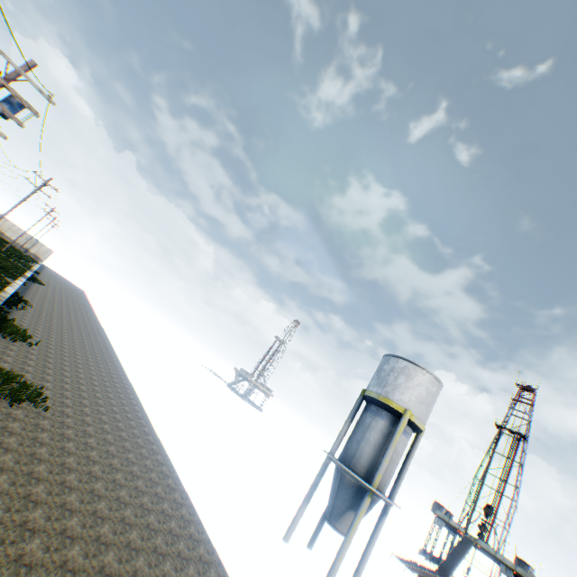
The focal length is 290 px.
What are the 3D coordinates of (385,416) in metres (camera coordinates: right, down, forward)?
(5.97, 7.92, 17.78)

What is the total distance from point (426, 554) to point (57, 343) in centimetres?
5926

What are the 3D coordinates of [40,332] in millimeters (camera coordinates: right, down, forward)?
(-18160, 3197, 21094)

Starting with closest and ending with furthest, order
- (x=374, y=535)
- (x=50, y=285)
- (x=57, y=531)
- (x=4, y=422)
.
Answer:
(x=57, y=531)
(x=4, y=422)
(x=374, y=535)
(x=50, y=285)

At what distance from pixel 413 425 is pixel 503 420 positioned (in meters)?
52.6

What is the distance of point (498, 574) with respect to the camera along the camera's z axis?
4072 centimetres

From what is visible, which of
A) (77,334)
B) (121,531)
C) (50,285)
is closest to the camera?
(121,531)

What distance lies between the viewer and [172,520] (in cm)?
1116

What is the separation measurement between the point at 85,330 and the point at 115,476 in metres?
26.0

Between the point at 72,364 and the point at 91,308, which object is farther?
the point at 91,308

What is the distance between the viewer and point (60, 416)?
41.5 ft

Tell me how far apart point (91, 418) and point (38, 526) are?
7856mm

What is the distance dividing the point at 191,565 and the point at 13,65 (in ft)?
57.4

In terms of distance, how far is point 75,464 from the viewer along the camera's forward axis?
10.3m

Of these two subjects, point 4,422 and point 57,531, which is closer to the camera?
point 57,531

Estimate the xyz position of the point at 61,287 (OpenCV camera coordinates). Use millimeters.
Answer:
(-40697, -243, 51781)

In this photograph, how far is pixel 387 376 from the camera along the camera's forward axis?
741 inches

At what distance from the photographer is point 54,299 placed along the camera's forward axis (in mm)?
36281

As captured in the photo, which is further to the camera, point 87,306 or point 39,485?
point 87,306

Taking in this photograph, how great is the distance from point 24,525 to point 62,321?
88.8ft

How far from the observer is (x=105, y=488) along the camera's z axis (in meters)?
10.3

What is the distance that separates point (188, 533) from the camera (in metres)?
11.1

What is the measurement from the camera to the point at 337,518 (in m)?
16.3
